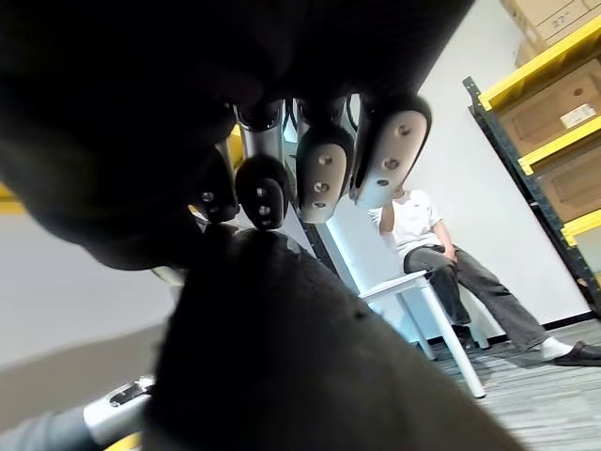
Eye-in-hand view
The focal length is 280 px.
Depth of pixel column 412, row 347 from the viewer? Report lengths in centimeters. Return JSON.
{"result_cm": 6.8}
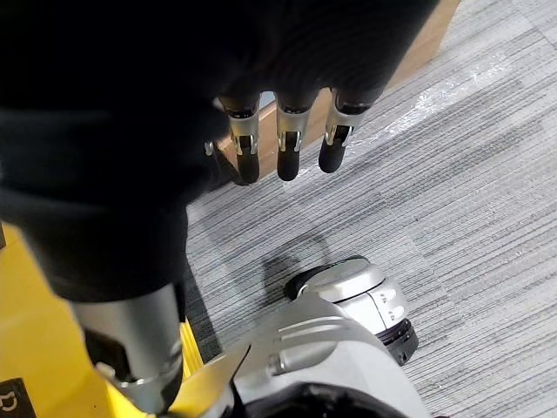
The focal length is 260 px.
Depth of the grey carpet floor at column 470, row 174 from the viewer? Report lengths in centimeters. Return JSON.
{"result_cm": 52.0}
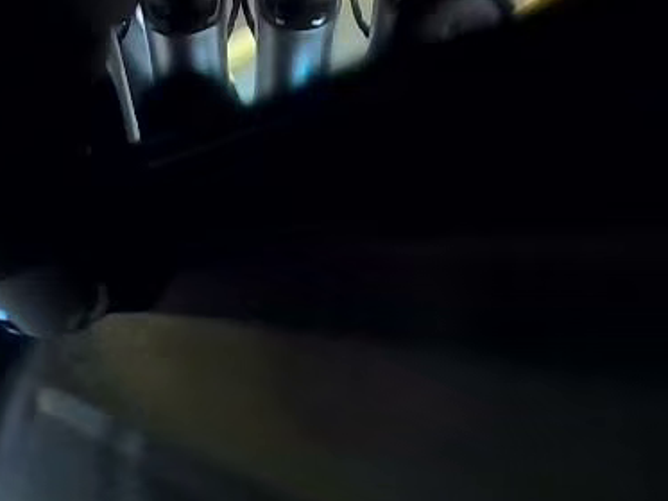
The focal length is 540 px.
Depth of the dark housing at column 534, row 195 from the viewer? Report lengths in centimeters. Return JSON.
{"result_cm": 8.2}
